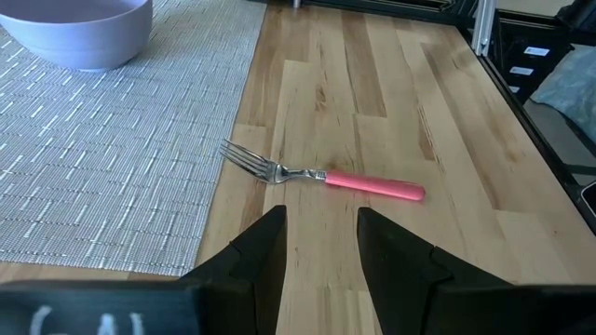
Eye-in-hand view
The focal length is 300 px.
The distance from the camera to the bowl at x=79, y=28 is 282 mm.
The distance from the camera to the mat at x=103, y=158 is 276 mm.
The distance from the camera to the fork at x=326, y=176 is 285 mm.
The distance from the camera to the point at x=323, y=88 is 390 mm.
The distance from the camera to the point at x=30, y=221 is 229 mm.
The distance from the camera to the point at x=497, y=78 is 460 mm.
